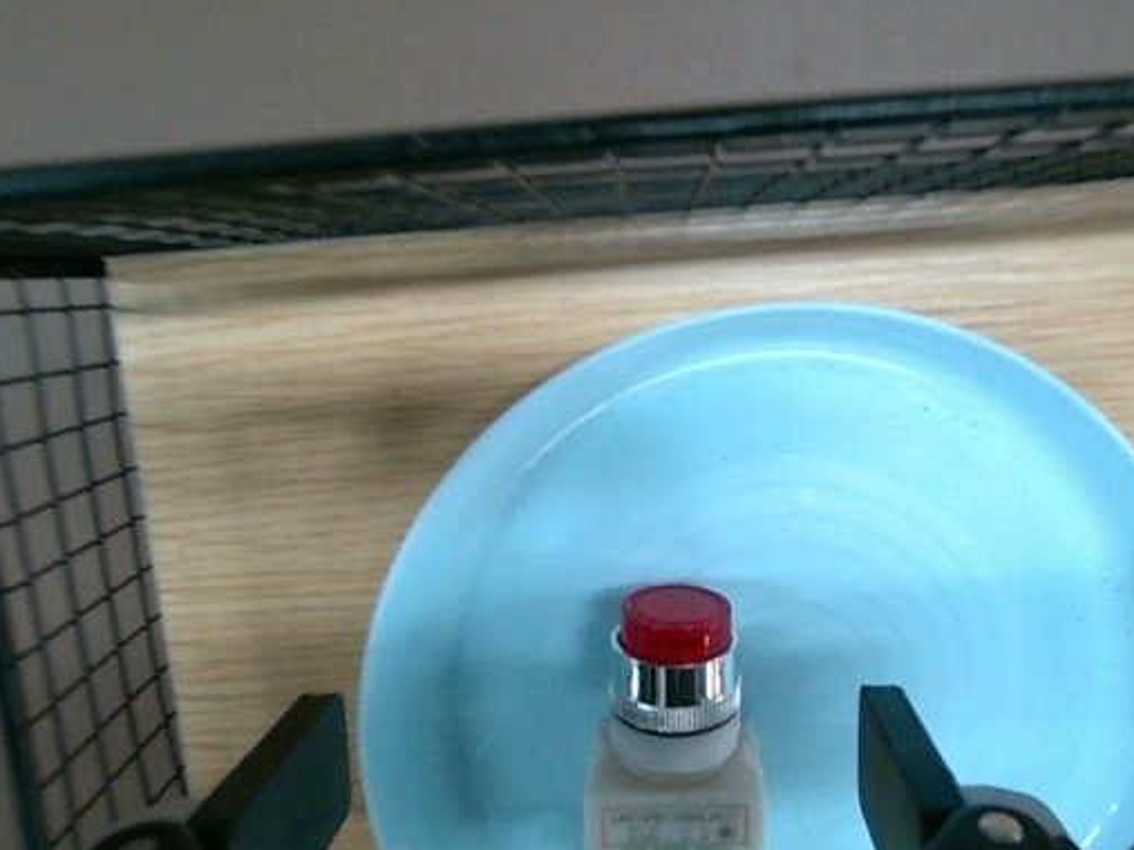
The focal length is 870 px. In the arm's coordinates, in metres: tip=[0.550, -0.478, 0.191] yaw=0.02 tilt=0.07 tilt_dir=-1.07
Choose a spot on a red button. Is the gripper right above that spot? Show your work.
Red button: pixel (676, 730)
Where the gripper would land: (611, 656)
Offset right in the picture ≈ 0.014 m
Offset up in the picture ≈ -0.013 m
Picture right, in the arm's axes = (cos(yaw), sin(yaw)) = (cos(0.02), sin(0.02)) = (1.000, 0.020)
Picture up, in the arm's axes = (-sin(yaw), cos(yaw)) = (-0.020, 1.000)
Move = offset right * picture right + offset up * picture up = 0.014 * (1.000, 0.020) + (-0.013) * (-0.020, 1.000) = (0.014, -0.013) m
New position = tip + move = (0.550, -0.478) + (0.014, -0.013) = (0.564, -0.491) m
Length of the move = sqrt(0.014^2 + (-0.013)^2) = 0.019 m
Lined up (within 0.02 m)? 0.019 < 0.02, so yes
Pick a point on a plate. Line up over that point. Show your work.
Plate: pixel (947, 506)
Where the gripper would land: (611, 656)
Offset right in the picture ≈ 0.081 m
Offset up in the picture ≈ 0.023 m
Picture right, in the arm's axes = (cos(yaw), sin(yaw)) = (cos(0.02), sin(0.02)) = (1.000, 0.020)
Picture up, in the arm's axes = (-sin(yaw), cos(yaw)) = (-0.020, 1.000)
Move = offset right * picture right + offset up * picture up = 0.081 * (1.000, 0.020) + 0.023 * (-0.020, 1.000) = (0.081, 0.025) m
New position = tip + move = (0.550, -0.478) + (0.081, 0.025) = (0.631, -0.453) m
Length of the move = sqrt(0.081^2 + 0.025^2) = 0.085 m
Lined up before the move (within 0.02 m)? 0.085 >= 0.02, so no
